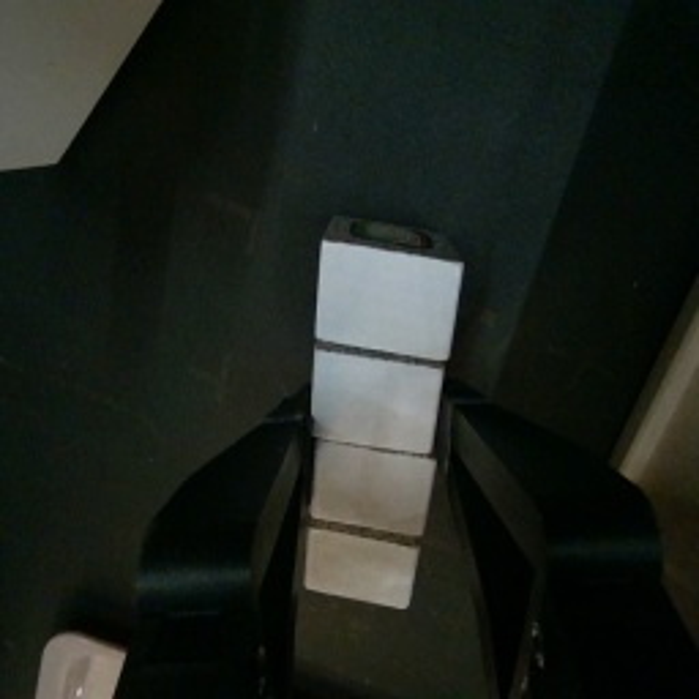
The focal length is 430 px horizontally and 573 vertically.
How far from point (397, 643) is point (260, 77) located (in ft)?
0.620

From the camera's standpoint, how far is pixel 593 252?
0.481 feet

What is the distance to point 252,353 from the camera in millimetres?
167

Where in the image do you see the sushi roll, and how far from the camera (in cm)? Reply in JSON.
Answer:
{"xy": [380, 369], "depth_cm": 12.0}

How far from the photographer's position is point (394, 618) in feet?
0.648

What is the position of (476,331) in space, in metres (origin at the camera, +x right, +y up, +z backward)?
(0.046, 0.004, -0.157)

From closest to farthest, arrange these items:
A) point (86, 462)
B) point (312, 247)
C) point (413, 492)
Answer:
point (413, 492) < point (312, 247) < point (86, 462)

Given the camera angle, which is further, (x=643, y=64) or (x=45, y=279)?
(x=45, y=279)

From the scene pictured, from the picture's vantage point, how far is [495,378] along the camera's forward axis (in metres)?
0.162

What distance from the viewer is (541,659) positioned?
0.251 feet

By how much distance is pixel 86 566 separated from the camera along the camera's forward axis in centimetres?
20.1

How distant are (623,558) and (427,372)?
5.8 cm

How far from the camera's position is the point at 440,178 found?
0.144m

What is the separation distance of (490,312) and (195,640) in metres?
0.123

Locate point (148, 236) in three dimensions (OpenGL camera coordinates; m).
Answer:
(-0.075, 0.031, -0.157)

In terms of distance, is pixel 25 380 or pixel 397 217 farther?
pixel 25 380

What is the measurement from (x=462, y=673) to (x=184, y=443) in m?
0.153

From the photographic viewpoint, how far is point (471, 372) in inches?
6.38
